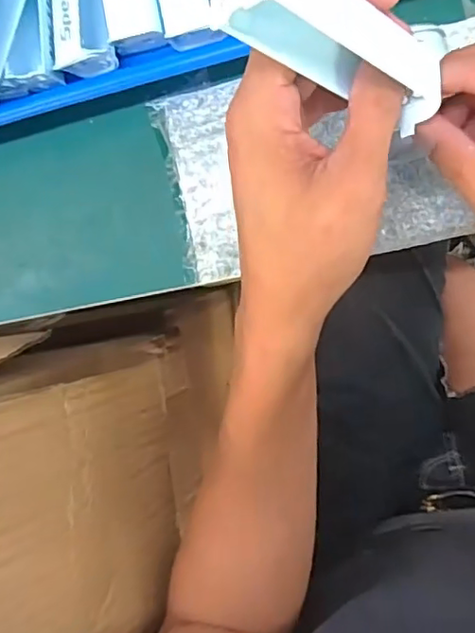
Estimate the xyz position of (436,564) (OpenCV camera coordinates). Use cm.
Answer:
(12.6, 15.2, 38.6)

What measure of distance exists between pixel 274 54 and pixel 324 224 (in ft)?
0.220

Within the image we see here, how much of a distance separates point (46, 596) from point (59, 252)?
19.0 cm

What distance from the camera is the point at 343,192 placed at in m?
0.216

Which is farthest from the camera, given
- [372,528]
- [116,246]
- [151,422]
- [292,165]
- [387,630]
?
[372,528]

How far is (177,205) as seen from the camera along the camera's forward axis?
35.8 cm

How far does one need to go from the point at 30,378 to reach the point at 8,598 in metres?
0.145

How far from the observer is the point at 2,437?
332 mm

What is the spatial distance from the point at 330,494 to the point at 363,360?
0.335 ft

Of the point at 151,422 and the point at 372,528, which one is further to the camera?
the point at 372,528

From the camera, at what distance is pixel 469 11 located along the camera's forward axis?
30.7cm

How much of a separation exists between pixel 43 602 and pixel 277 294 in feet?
0.702

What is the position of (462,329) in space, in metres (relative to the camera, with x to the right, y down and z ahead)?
(0.190, 0.010, 0.488)

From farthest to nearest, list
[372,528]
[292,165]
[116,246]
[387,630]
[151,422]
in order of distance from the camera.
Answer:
1. [372,528]
2. [151,422]
3. [116,246]
4. [387,630]
5. [292,165]

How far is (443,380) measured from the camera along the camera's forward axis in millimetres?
496

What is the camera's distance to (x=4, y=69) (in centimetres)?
33.7

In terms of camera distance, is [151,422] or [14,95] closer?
[14,95]

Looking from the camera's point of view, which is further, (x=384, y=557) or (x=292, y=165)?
(x=384, y=557)

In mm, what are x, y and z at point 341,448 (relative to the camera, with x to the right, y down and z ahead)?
(80, 97, 459)

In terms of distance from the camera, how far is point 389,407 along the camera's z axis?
462 millimetres

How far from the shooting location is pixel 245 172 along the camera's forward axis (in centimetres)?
22.8

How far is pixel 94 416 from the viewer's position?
37.9 cm

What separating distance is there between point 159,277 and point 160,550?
0.185 meters
